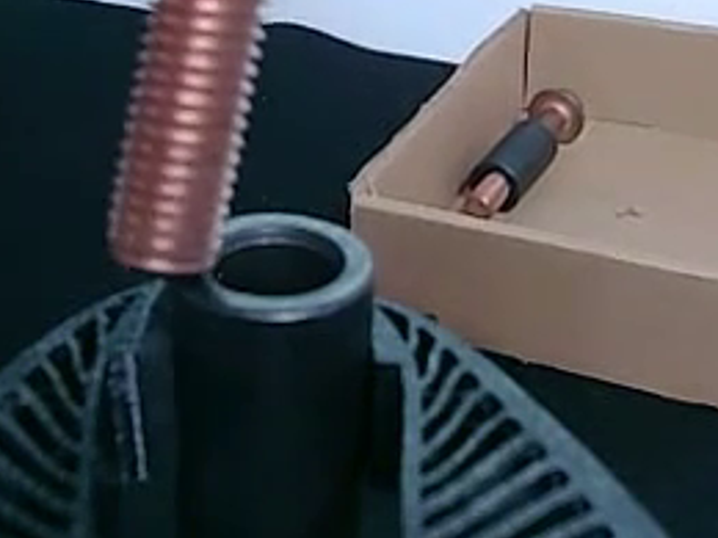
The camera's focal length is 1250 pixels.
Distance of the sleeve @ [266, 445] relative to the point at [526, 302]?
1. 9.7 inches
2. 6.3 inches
2.
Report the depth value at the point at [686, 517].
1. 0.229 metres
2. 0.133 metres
1.
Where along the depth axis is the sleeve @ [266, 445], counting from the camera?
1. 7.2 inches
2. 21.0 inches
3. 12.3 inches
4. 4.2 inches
4.
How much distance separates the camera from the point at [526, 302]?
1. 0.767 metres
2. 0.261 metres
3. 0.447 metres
2.
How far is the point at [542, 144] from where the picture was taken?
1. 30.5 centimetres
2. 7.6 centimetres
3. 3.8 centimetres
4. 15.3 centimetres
1.
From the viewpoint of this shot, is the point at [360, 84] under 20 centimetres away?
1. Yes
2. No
2.
